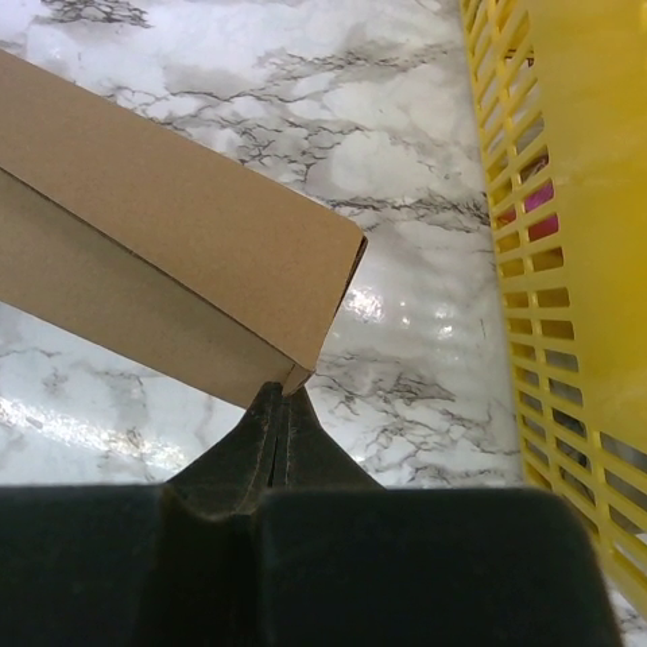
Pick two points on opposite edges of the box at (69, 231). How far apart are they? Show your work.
True size ≈ 6.8 cm
Edges: (32, 313), (126, 111)
Size in the image = √((126 − 32)² + (313 − 111)²) = 223 px
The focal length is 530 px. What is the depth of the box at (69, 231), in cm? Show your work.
Distance = focal length × true size / size in the image = 530 × 6.8 / 223 = 16.2 cm
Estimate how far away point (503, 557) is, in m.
0.03
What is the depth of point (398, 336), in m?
0.34
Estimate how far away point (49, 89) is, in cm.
16.1
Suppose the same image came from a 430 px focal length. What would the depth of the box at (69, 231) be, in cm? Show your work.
Distance = focal length × true size / size in the image = 430 × 6.8 / 223 = 13.1 cm
